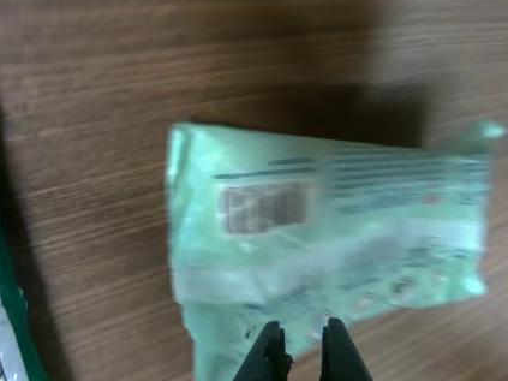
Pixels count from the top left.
Input: Check the length of the barcode at (262, 208).
Output: I make the barcode at (262, 208) about 2.5 cm.
Input: will need to grip the barcode at (262, 208), how wide is it
Output: Probably around 1.3 cm.
Input: Find the distance between the barcode at (262, 208) and the pale teal packet at (328, 227).
Output: Close to 2.2 cm.
